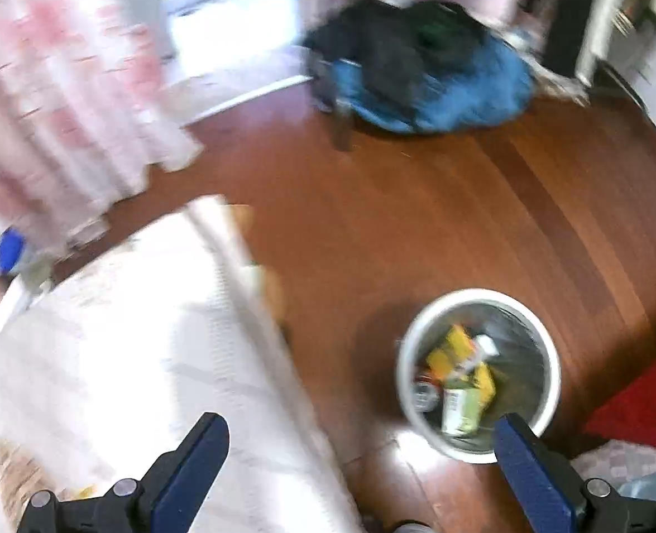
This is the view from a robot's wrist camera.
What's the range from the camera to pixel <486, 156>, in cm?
roughly 89.4 cm
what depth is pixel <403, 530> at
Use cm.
roughly 52.3 cm
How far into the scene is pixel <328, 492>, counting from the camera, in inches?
roughly 10.1 in
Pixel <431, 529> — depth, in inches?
roughly 20.9 in
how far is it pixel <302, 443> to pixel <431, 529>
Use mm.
roughly 518 mm
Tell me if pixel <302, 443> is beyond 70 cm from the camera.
nope
